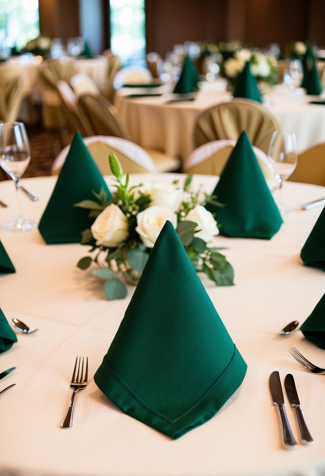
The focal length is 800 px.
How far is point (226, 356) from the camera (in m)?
1.180
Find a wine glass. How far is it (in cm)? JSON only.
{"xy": [282, 159], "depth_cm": 184.3}
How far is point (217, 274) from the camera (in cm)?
147.9
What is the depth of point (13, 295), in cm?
149.1
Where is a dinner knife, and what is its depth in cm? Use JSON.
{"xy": [281, 409], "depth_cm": 112.9}
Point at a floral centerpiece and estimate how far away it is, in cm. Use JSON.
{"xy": [144, 227], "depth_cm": 139.3}
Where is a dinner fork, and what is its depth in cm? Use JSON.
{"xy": [76, 386], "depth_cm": 118.8}
